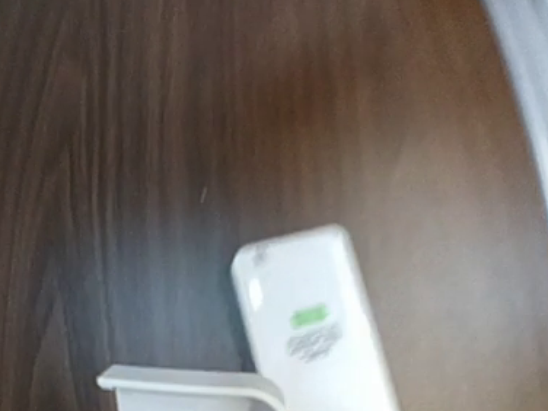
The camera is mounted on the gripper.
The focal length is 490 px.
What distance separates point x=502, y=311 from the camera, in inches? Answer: 9.3 inches.
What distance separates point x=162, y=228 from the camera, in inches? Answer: 9.4 inches.
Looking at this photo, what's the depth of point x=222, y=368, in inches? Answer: 8.6 inches.
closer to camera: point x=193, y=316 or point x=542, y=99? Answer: Point x=193, y=316.
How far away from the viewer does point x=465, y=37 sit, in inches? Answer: 11.7 inches.
